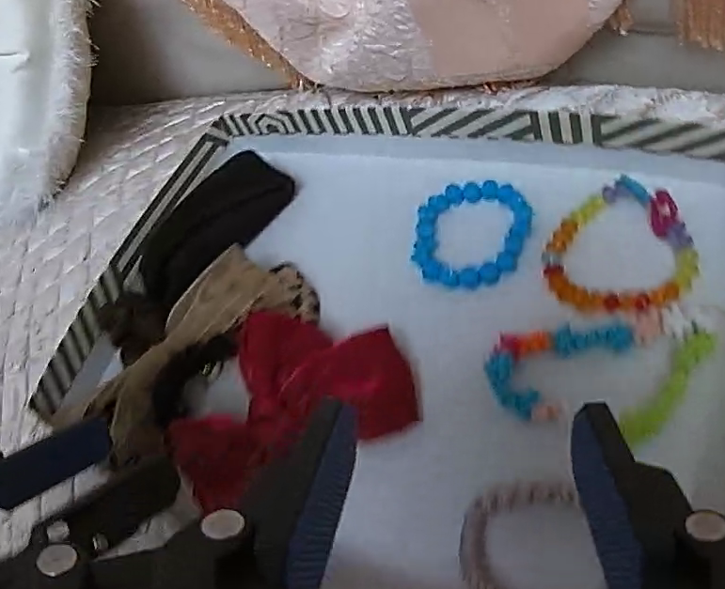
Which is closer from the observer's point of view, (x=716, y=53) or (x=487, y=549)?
(x=487, y=549)

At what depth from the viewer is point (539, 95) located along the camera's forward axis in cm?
32.1

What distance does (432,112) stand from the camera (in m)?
0.286

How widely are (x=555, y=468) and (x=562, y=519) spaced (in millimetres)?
20

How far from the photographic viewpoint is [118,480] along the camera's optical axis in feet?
0.523

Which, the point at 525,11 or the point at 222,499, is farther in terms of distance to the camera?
the point at 525,11

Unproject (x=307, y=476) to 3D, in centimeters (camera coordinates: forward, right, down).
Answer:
(9.3, -1.0, 3.0)

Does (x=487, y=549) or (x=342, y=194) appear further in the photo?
(x=342, y=194)

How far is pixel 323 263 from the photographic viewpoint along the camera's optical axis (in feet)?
0.982

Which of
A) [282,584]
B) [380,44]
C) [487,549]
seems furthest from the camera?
[380,44]

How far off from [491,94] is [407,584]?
282 millimetres

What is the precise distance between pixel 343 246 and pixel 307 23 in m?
0.161

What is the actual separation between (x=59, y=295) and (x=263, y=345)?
257mm

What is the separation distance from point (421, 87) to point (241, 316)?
18.8 cm

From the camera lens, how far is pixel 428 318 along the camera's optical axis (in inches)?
9.99

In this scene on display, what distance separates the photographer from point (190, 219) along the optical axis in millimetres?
309

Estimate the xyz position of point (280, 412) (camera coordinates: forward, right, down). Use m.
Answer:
(0.229, -0.034, 0.048)

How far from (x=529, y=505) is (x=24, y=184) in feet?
1.671

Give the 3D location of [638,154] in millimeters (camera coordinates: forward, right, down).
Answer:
(240, 127, -65)

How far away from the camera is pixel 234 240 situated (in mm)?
322

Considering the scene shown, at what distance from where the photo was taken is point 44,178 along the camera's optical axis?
47.4 centimetres

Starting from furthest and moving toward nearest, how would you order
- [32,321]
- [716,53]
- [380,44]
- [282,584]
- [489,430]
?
[32,321]
[380,44]
[716,53]
[489,430]
[282,584]

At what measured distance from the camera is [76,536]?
0.459 ft
